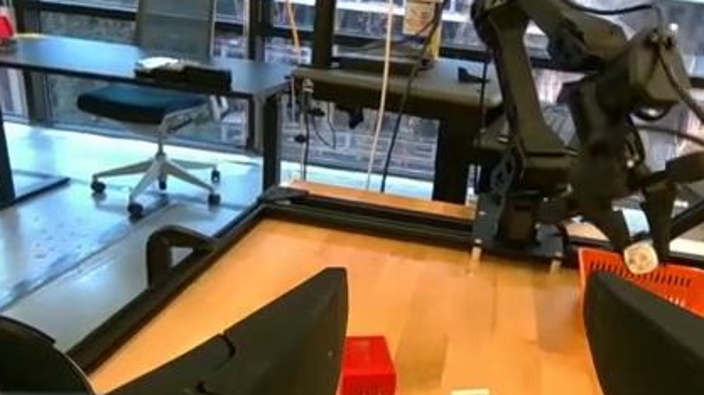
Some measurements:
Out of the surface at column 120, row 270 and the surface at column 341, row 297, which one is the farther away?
The surface at column 120, row 270

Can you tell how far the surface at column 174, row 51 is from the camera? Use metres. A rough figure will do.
~3.3 m

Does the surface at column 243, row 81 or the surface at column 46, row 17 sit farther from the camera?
The surface at column 46, row 17

